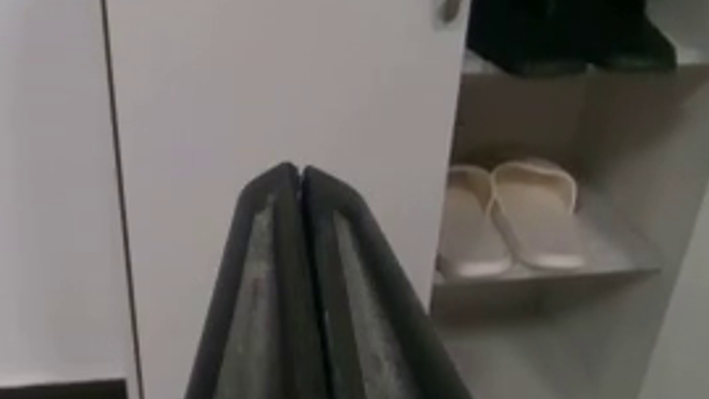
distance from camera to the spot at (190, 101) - 25 inches
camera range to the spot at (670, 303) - 32 inches
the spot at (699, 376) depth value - 32 inches
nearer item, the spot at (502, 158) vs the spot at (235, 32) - the spot at (235, 32)
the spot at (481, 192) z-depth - 34 inches
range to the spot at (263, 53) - 24 inches
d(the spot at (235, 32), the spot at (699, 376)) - 21 inches
